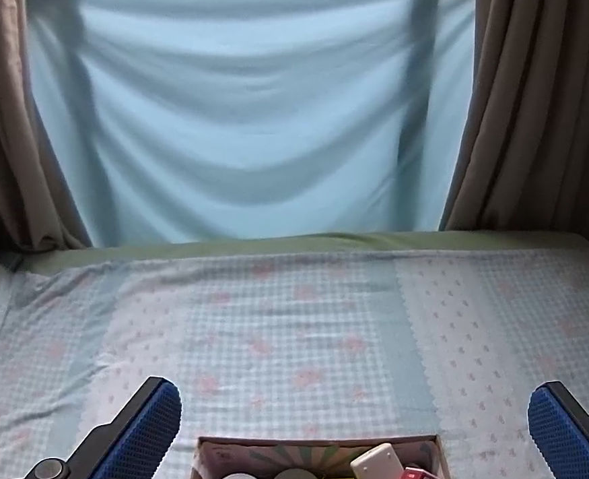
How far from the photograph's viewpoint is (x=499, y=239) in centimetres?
96.4

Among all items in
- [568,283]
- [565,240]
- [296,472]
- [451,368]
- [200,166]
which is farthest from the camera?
[200,166]

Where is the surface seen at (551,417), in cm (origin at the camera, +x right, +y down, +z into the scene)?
(6.7, 4.7, 8.8)

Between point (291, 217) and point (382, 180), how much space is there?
28.9cm

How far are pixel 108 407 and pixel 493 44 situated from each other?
106.4cm

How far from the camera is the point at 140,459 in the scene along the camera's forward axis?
95 mm

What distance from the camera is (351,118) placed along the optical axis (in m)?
1.081

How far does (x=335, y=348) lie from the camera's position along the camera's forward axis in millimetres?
730

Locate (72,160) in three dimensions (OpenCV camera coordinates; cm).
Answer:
(-68.5, -24.6, 112.5)

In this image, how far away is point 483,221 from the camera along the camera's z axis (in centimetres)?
104.3

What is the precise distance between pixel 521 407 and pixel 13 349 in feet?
3.364

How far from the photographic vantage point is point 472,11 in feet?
2.955

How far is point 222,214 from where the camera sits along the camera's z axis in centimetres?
123.8

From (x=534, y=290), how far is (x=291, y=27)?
85.4cm

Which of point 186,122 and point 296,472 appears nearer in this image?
point 296,472

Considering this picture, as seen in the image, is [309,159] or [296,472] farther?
[309,159]

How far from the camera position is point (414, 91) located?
3.393 ft

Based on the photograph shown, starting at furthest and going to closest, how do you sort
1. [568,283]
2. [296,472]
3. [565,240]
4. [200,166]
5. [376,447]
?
[200,166] → [565,240] → [568,283] → [296,472] → [376,447]

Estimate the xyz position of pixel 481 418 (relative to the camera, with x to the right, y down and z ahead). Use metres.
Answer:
(0.297, 0.290, 0.579)

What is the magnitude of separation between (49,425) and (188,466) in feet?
0.956

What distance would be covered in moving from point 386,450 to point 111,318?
626mm

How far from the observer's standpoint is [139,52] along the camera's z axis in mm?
969

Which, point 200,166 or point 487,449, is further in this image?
point 200,166
